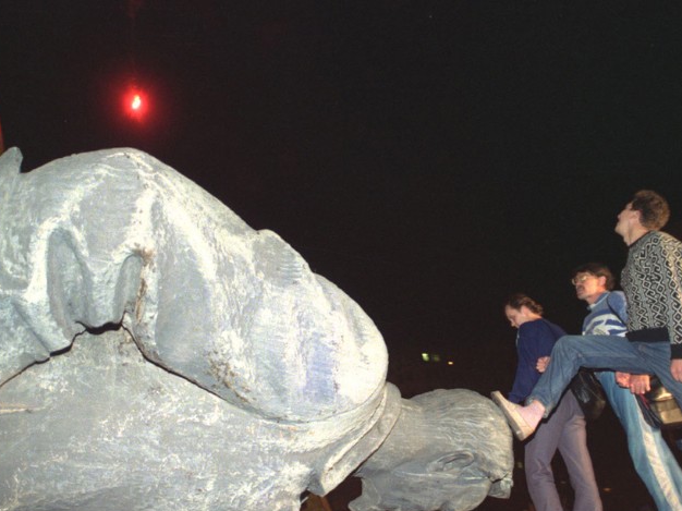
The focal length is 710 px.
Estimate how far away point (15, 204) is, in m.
1.786
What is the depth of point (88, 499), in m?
2.047
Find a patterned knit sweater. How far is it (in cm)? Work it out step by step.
Pixel: (660, 293)
Endpoints: (650, 231), (672, 357)
Size in the image = √((672 - 650)² + (357 - 231)²) = 128 px
Physical size ≈ 60.2 cm
Depth = focal length · physical size / size in the image = 710 · 60.2 / 128 = 333.9 cm
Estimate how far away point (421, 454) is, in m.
2.476
